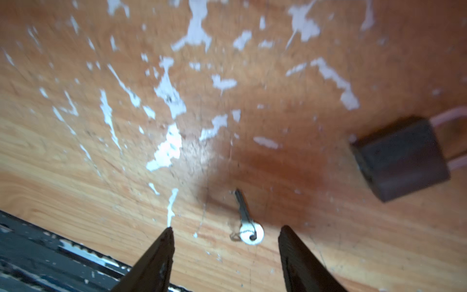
To reach the small key at x=246, y=222, the small dark padlock at x=401, y=159 would have to move horizontally in the image, toward the left.
toward the small key at x=246, y=222, the camera-relative depth direction for the small dark padlock at x=401, y=159: farther
